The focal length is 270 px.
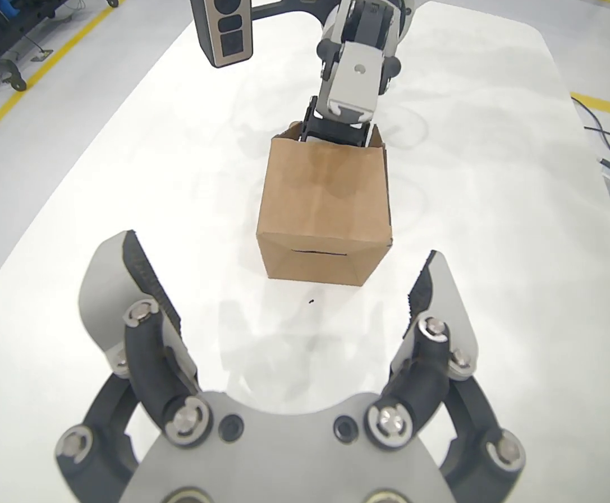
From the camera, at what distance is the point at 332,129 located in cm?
19.1

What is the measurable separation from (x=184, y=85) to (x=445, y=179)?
0.34m

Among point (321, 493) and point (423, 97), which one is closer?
point (321, 493)

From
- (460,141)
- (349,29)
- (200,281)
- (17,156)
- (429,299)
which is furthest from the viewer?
(17,156)

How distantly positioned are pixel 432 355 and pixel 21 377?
28.2 centimetres

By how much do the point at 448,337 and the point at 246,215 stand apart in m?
0.21

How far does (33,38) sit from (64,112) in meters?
1.10

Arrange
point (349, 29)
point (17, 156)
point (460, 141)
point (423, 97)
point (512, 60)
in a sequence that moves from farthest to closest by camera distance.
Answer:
point (17, 156)
point (512, 60)
point (423, 97)
point (460, 141)
point (349, 29)

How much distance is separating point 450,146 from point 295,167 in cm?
23.0

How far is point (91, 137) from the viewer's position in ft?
3.70

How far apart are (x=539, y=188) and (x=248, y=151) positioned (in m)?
0.32

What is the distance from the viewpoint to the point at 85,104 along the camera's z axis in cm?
122.6

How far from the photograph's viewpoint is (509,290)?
9.34 inches

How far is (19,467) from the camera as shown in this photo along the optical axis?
0.516 feet

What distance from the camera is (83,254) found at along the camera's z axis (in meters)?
0.23

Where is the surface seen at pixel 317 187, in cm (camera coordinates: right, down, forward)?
(0.8, -4.1, 17.1)

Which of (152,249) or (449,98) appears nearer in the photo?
(152,249)

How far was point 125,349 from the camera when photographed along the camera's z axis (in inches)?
2.68

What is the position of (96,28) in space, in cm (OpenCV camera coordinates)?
(-139.1, -149.0, 155.0)

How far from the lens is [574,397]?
20.0cm

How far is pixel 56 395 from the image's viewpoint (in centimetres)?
18.0

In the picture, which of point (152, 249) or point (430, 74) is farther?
point (430, 74)

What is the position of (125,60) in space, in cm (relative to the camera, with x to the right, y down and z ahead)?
(-102.2, -109.4, 138.0)
